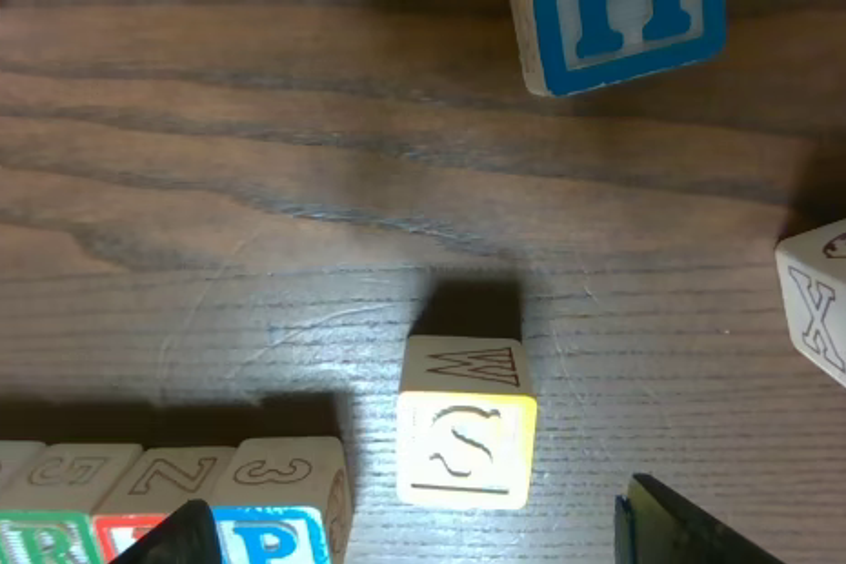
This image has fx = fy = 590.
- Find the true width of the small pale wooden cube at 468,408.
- roughly 3.0 centimeters
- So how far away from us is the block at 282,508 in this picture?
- Depth: 14.1 centimeters.
